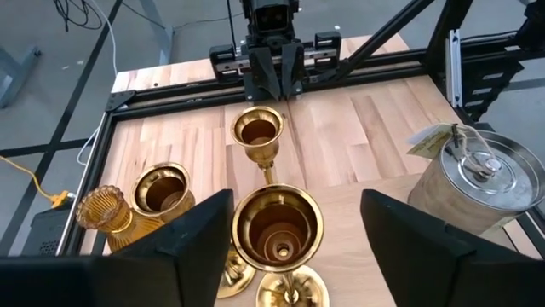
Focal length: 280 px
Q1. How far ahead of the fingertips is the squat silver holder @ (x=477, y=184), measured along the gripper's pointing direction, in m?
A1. 0.099 meters

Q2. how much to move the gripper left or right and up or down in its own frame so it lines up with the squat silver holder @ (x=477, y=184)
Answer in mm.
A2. right 149 millimeters, down 39 millimeters

